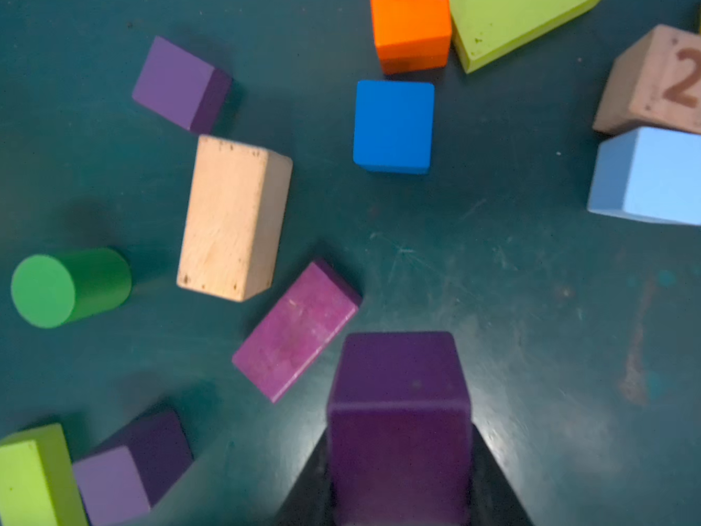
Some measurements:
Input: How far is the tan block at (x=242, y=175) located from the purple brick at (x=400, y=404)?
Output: 4.2in
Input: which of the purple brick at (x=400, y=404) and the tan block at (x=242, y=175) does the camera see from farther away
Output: the tan block
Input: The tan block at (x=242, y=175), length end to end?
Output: 2.3in
